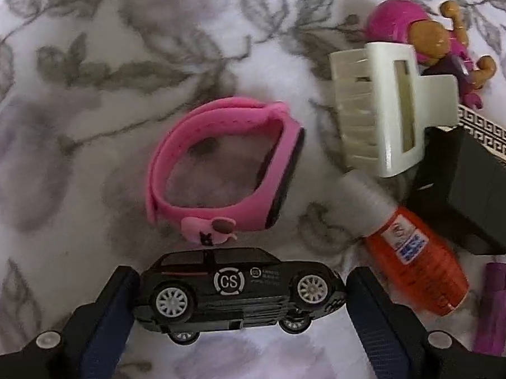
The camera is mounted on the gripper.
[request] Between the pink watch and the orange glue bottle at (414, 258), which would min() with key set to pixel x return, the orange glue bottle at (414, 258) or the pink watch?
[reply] the pink watch
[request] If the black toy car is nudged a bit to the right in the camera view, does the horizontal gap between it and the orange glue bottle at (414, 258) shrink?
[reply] yes
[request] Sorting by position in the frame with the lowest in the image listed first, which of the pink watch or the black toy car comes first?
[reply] the black toy car
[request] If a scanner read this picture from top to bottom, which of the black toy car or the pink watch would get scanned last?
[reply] the black toy car
